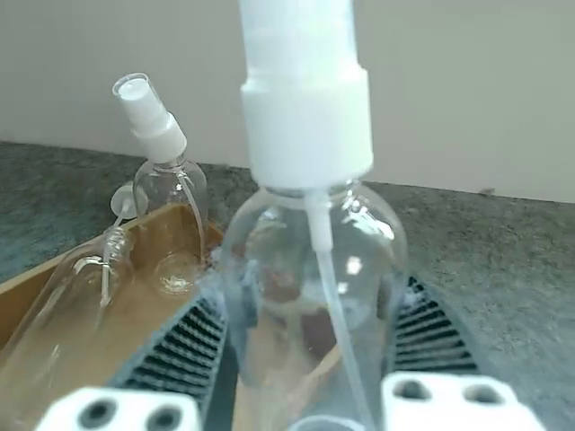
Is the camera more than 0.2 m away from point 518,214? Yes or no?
yes
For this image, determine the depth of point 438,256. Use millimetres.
342 mm
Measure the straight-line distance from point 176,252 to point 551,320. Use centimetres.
28.0 cm
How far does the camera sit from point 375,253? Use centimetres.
9.0 cm
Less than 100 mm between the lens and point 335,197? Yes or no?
yes
